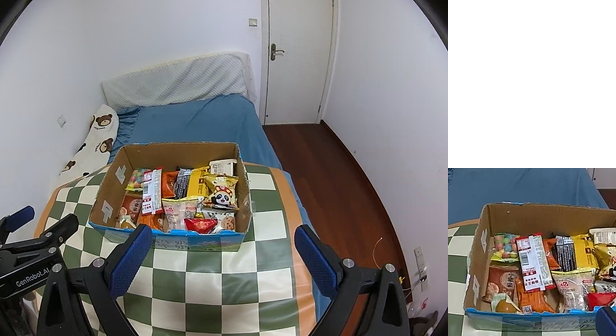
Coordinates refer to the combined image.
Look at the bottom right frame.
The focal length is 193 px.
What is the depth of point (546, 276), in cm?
37.2
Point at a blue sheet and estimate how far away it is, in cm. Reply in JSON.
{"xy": [514, 182], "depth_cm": 127.5}
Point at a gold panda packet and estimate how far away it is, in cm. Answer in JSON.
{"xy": [613, 264], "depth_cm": 35.4}
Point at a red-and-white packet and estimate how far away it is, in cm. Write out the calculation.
Location: (535, 264)
Opposite edges: (521, 266), (546, 259)
Size in the image = √((546 − 521)² + (266 − 259)²) = 26 px
Actual size ≈ 5.4 cm
Depth = focal length × actual size / size in the image = 193 × 5.4 / 26 = 40.1 cm
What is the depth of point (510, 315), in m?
0.27
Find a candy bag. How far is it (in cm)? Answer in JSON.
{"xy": [505, 246], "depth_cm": 43.5}
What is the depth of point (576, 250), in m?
0.42
